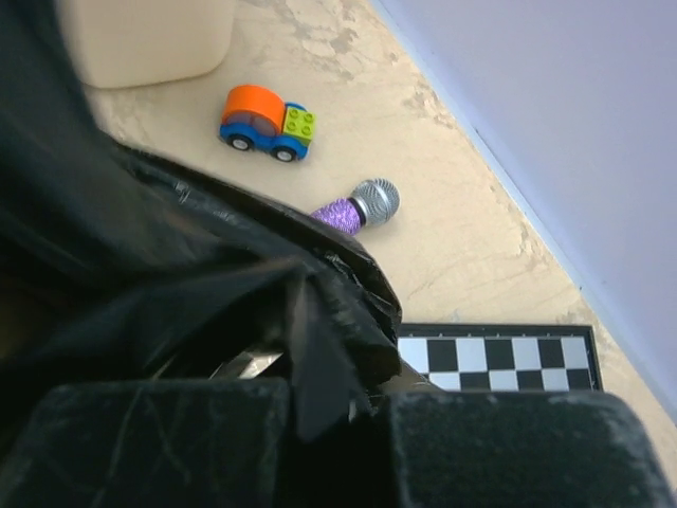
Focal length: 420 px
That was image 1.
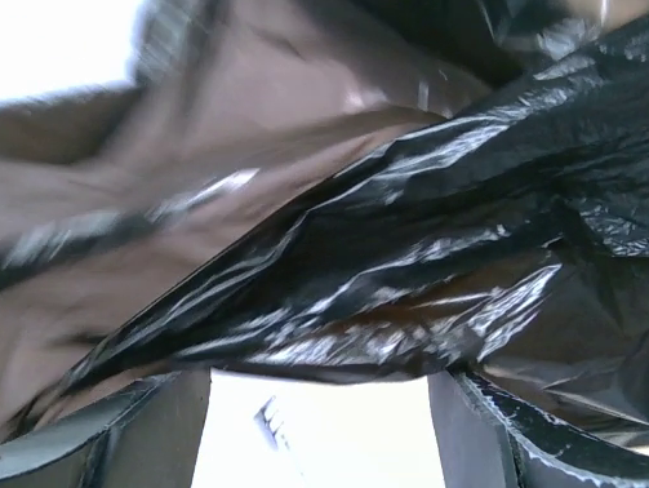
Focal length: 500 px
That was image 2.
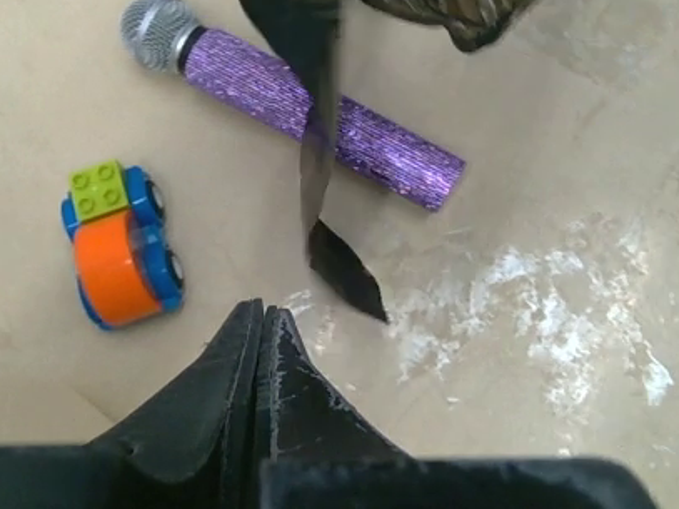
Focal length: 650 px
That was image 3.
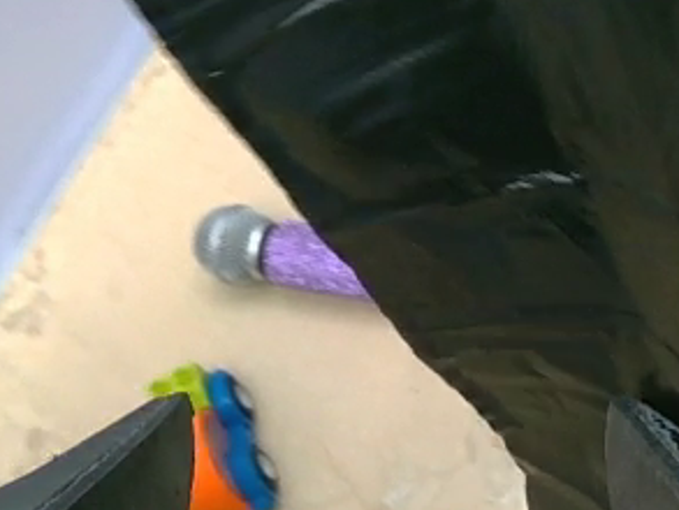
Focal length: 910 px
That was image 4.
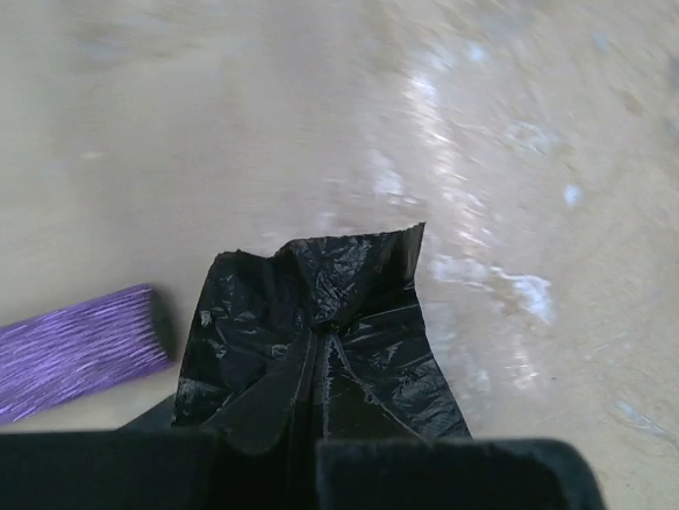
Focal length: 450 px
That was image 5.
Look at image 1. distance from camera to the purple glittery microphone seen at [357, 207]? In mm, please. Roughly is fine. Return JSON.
{"result_mm": 438}

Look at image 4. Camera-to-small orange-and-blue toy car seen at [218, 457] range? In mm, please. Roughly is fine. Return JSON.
{"result_mm": 490}

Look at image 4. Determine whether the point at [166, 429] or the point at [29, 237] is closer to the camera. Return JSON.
{"result": "point at [166, 429]"}

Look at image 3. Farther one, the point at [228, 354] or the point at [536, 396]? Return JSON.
{"result": "point at [536, 396]"}

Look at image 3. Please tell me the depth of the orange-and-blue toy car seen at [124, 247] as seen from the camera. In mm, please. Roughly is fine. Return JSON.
{"result_mm": 359}

